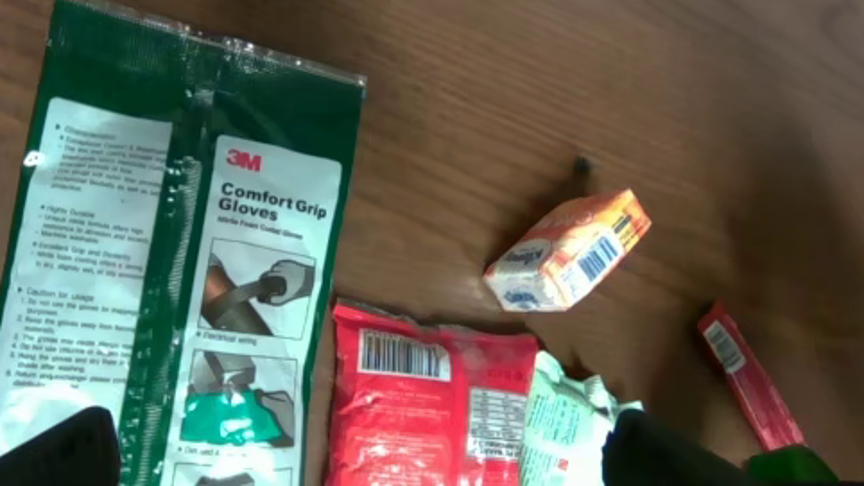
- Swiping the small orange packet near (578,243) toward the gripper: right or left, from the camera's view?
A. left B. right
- A
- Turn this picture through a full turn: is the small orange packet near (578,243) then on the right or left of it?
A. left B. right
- B
